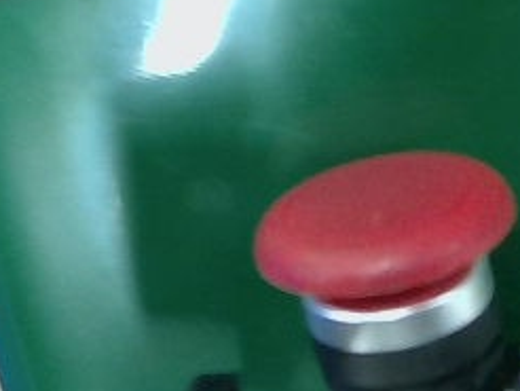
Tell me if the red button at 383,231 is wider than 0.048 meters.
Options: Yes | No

No

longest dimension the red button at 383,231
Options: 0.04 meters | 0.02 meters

0.04 meters

